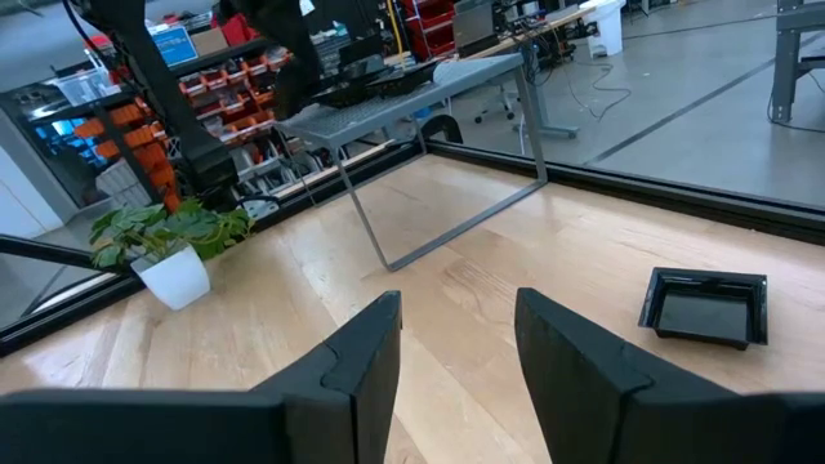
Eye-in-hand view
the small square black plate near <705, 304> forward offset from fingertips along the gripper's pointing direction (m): 0.138
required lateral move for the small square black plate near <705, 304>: right
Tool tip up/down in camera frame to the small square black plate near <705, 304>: down
